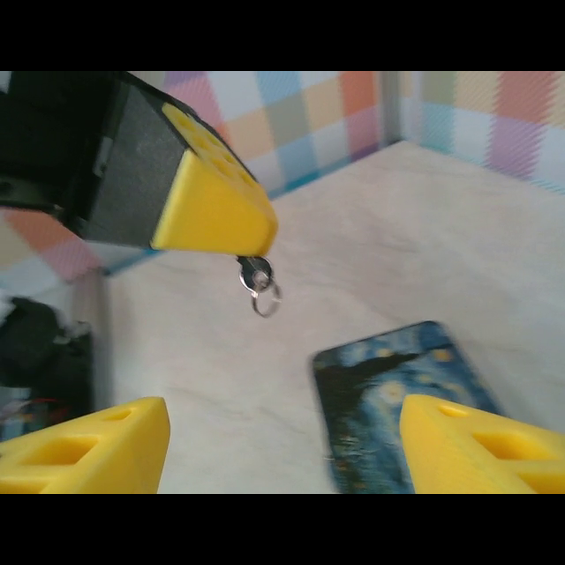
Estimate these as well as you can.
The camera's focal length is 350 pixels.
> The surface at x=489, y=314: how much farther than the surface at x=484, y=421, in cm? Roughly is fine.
32 centimetres
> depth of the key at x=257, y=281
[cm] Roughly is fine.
14 centimetres
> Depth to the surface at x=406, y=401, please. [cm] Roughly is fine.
9 centimetres
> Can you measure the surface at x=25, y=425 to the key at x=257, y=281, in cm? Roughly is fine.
46 centimetres
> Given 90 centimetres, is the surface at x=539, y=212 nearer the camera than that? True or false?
True
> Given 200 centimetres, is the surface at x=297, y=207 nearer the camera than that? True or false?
True
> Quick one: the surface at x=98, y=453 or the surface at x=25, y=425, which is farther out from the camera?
The surface at x=25, y=425
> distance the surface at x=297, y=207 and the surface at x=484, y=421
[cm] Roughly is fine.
64 centimetres
